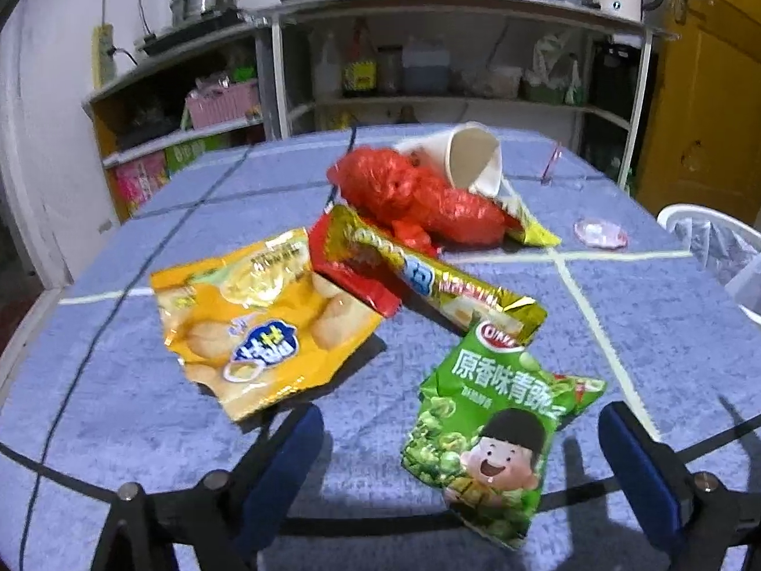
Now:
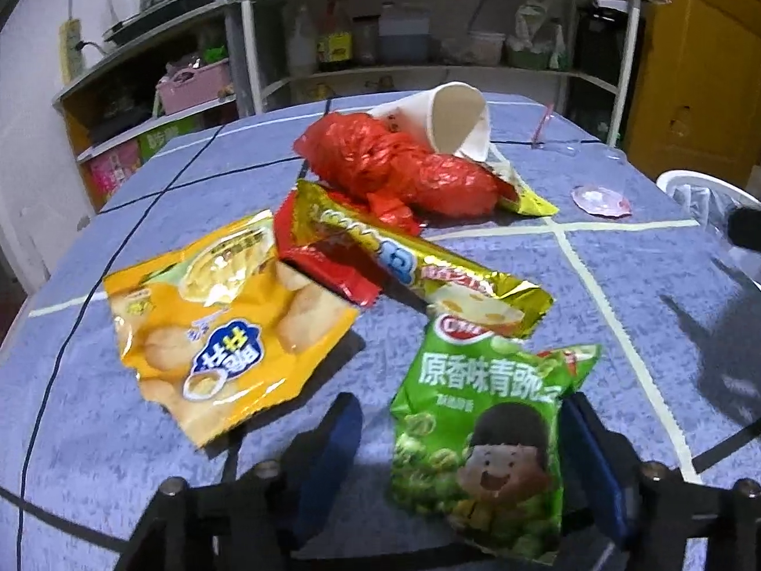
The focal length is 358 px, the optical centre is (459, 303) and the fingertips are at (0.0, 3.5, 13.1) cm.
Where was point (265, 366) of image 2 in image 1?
[299, 358]
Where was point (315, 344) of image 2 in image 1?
[344, 343]
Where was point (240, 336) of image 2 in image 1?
[276, 334]
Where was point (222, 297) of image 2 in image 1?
[259, 301]
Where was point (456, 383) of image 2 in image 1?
[482, 381]
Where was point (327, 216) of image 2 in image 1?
[359, 235]
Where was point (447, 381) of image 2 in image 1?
[474, 378]
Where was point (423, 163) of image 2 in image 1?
[441, 196]
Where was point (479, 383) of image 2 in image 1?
[501, 387]
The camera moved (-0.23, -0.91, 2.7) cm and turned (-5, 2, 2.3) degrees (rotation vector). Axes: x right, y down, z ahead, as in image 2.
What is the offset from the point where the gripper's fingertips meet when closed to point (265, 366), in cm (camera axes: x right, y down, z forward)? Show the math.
Match in image 1: (299, 358)
Lens distortion: large, but it mostly cancels out here
With the camera's turn undone = (299, 358) rotated by (5, -2, -2.3) degrees = (287, 334)
Parallax in y = 334 - 366 = -32 px
Pixels from centre = 334 - 303 = 31 px
Depth = (focal length * move down - pixels from centre * move ahead) / parallax = (358 * (-0.91) - 31 * 2.7) / (-32) = (-325.78 - 83.7) / (-32) = -409.48 / (-32) = 12.8 cm
Right of the camera ~ -7.9 cm
Down from the camera ~ 2.5 cm
Offset = (right, down, depth) - fingertips = (-7.9, 2.5, 12.8) - (0.0, 3.5, 13.1) = (-7.9, -1.0, -0.3) cm
If I closed now, would that point be between the fingertips? no
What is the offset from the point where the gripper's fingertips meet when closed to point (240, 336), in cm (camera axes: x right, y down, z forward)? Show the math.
Match in image 1: (276, 334)
Lens distortion: large, but it mostly cancels out here
With the camera's turn undone = (276, 334) rotated by (5, -2, -2.3) degrees = (262, 311)
Parallax in y = 311 - 336 = -25 px
Pixels from centre = 311 - 303 = 8 px
Depth = (focal length * move down - pixels from centre * move ahead) / parallax = (358 * (-0.91) - 8 * 2.7) / (-25) = (-325.78 - 21.6) / (-25) = -347.38 / (-25) = 13.9 cm
Right of the camera ~ -9.9 cm
Down from the camera ~ 1.5 cm
Offset = (right, down, depth) - fingertips = (-9.9, 1.5, 13.9) - (0.0, 3.5, 13.1) = (-9.9, -2.0, 0.8) cm
If I closed now, would that point be between the fingertips? no
